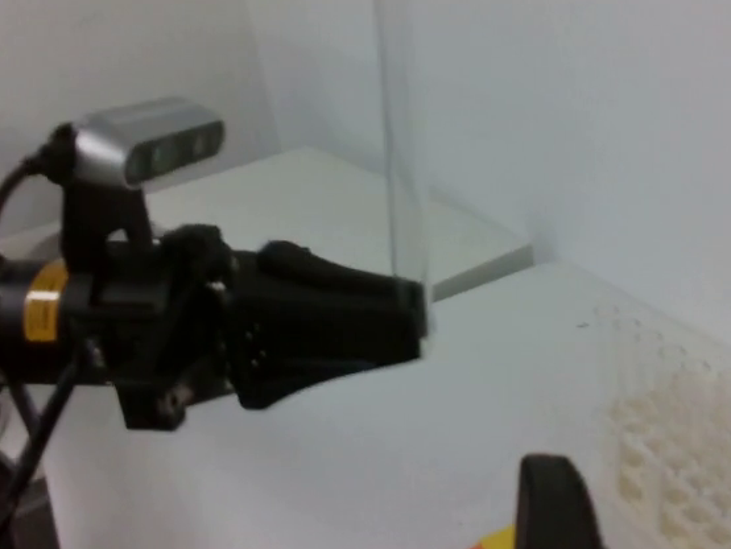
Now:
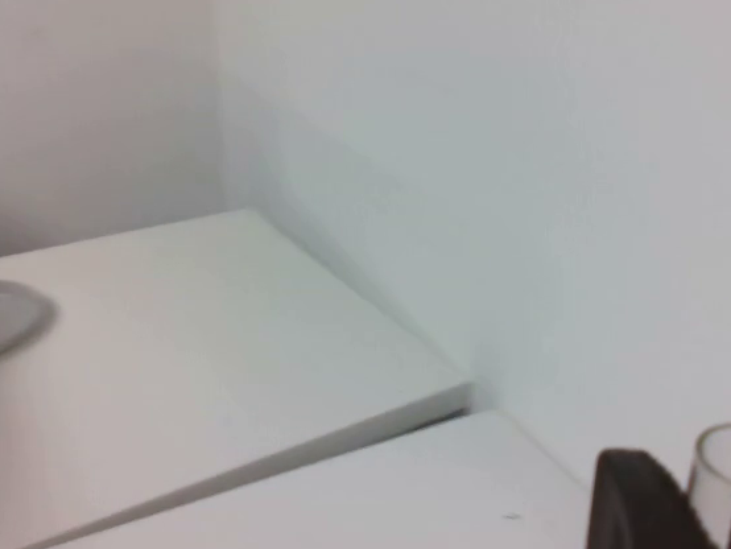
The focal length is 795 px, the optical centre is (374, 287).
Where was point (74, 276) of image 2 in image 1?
[176, 209]
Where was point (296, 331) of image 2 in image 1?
[368, 225]
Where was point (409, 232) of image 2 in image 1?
[455, 127]
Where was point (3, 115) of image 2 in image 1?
[98, 84]
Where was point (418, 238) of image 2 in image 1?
[464, 129]
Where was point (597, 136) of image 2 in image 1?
[600, 2]
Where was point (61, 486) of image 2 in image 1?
hidden
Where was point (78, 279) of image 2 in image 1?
[180, 210]
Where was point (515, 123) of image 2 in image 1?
[534, 8]
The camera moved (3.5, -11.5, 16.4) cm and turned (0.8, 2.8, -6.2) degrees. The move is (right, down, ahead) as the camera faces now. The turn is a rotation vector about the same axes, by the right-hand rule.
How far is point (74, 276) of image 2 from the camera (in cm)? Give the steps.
Match in image 1: (176, 209)
Lens distortion: small
With the camera's turn undone = (176, 209) rotated by (-0.8, -2.8, 6.2) degrees = (144, 196)
Shift in y = 196 - 276 = -80 px
Pixels from centre = 196 - 287 = -91 px
Depth = (focal length * move down - pixels from centre * move ahead) / shift = (795 * (-11.5) - (-91) * 16.4) / (-80) = (-9142.5 - (-1492.4)) / (-80) = -7650.1 / (-80) = 95.6 cm
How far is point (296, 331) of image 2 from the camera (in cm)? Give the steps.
Match in image 1: (368, 225)
Lens distortion: small
With the camera's turn undone = (368, 225) rotated by (-0.8, -2.8, 6.2) degrees = (335, 234)
Shift in y = 234 - 331 = -97 px
Pixels from centre = 234 - 287 = -53 px
Depth = (focal length * move down - pixels from centre * move ahead) / shift = (795 * (-11.5) - (-53) * 16.4) / (-97) = (-9142.5 - (-869.2)) / (-97) = -8273.3 / (-97) = 85.3 cm
